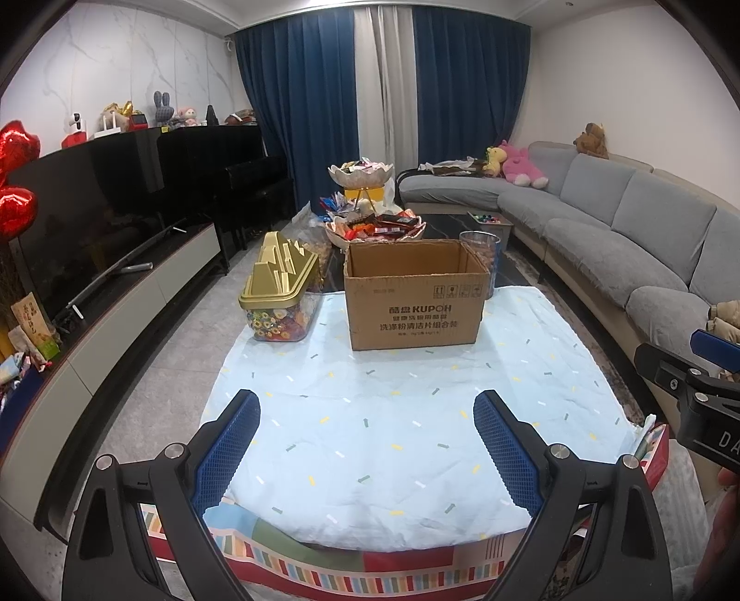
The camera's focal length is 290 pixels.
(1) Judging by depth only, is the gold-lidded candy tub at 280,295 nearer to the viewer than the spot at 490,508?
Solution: no
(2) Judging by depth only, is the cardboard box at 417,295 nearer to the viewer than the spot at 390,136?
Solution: yes
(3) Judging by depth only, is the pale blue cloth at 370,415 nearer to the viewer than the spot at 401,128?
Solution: yes
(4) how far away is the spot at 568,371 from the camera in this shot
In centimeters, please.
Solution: It's roughly 41.8cm from the lens.
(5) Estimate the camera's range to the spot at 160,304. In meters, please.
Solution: It's roughly 1.154m from the lens.
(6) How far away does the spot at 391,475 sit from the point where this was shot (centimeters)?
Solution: I'd say 31.6cm.
